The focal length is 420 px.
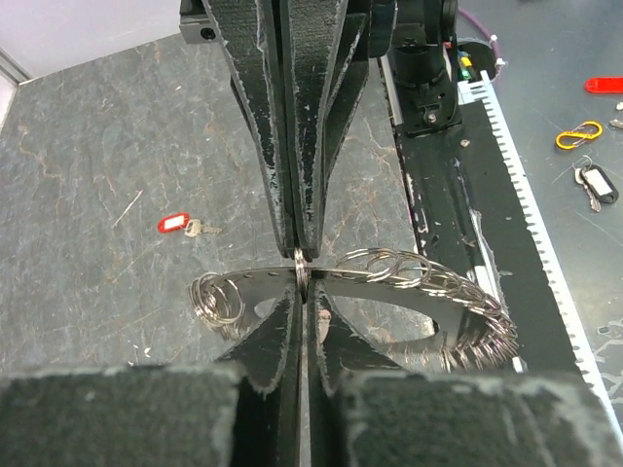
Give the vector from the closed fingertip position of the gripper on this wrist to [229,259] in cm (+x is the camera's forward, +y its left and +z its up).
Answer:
(37.4, 10.0, -1.3)

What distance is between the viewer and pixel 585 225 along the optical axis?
427 mm

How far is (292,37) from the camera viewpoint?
10.3 centimetres

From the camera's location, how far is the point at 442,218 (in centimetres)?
47.3

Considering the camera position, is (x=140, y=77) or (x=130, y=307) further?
(x=140, y=77)

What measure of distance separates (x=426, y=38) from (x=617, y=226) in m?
0.280

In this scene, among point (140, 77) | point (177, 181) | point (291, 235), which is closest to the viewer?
point (291, 235)

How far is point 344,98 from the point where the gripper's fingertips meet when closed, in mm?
69

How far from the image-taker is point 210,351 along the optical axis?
0.475 meters

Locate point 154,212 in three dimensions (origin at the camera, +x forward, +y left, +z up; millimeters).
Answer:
(590, 221, 29)

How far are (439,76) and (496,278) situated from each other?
0.275 meters

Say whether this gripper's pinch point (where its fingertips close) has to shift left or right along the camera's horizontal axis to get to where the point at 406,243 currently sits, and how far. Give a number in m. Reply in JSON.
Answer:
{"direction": "right", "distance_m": 0.108}

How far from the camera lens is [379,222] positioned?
492 mm

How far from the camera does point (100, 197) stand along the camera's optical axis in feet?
2.079

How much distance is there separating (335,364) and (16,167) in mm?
841

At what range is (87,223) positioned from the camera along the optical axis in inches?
24.23

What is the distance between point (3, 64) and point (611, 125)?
1045mm

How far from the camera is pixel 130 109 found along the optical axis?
71.0 centimetres

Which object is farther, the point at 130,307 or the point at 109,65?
the point at 109,65

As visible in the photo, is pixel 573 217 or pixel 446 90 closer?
pixel 573 217

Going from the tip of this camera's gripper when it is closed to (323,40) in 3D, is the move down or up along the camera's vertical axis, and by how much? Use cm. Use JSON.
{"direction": "up", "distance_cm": 6.7}

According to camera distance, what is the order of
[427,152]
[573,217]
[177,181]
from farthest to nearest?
[177,181] → [427,152] → [573,217]

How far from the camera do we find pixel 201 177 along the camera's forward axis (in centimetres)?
59.7

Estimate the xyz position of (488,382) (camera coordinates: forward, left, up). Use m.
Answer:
(0.033, -0.014, -0.012)

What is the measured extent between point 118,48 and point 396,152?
0.647 meters

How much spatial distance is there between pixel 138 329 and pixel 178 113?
349 mm

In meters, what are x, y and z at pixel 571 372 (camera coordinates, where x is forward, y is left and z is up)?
(0.373, -0.233, -0.124)
